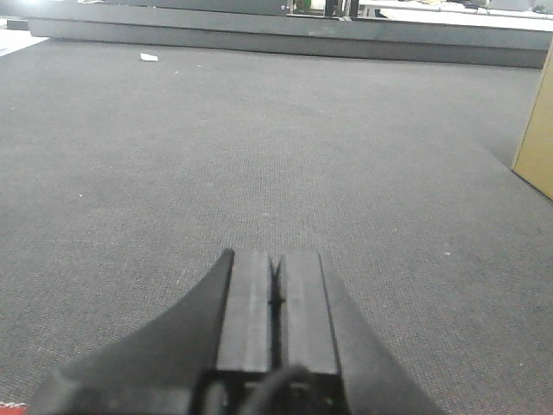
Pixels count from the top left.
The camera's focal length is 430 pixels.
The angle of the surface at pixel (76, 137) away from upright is 90 degrees.
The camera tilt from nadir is 59 degrees.
